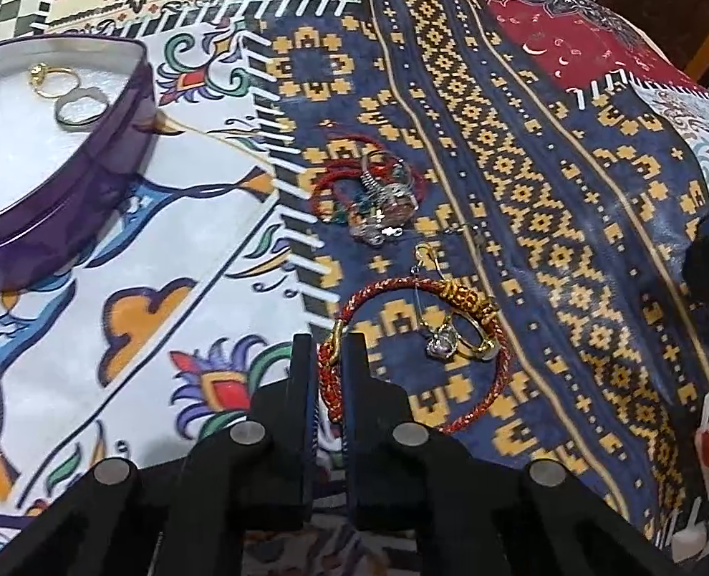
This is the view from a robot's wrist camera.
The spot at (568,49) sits 204 millimetres from the camera.
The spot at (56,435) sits 92 millimetres from the camera.
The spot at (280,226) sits 147 millimetres from the camera.
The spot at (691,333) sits 132 millimetres from the camera.
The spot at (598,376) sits 142 millimetres from the camera.
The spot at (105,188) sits 126 millimetres from the camera.
